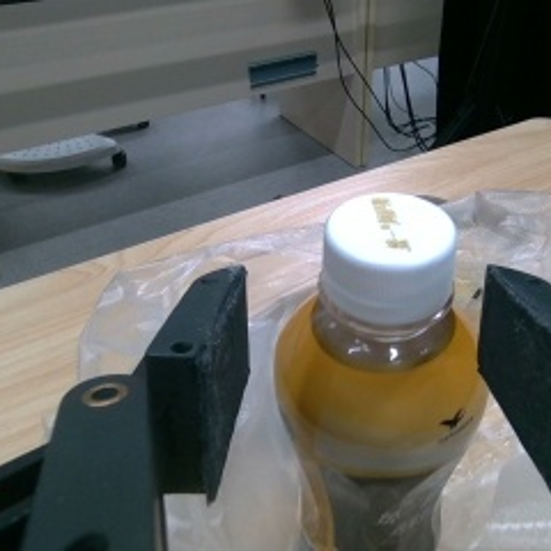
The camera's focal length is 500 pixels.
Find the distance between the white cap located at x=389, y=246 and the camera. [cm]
10.4 cm
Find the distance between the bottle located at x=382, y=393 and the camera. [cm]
11.5 cm
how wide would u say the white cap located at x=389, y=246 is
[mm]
27 mm
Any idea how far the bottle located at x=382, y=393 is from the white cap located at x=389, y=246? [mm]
35 mm
